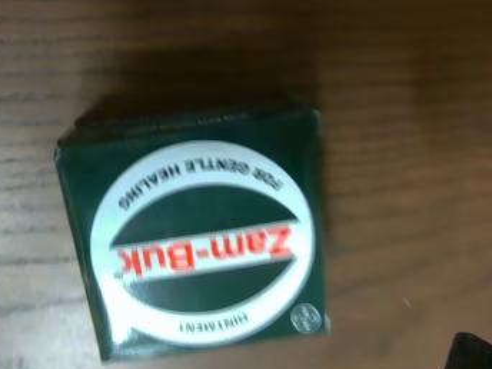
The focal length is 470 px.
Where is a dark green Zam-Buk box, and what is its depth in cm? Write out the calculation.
Location: (192, 185)
Opposite edges: (75, 244), (321, 218)
Size in pixels = √((321 - 75)² + (244 - 218)²) = 247 px
Real size ≈ 6.1 cm
Distance = focal length × real size / size in pixels = 470 × 6.1 / 247 = 11.6 cm
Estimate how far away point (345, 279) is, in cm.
15.5
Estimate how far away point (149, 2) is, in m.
0.12
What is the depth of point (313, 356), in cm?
16.4
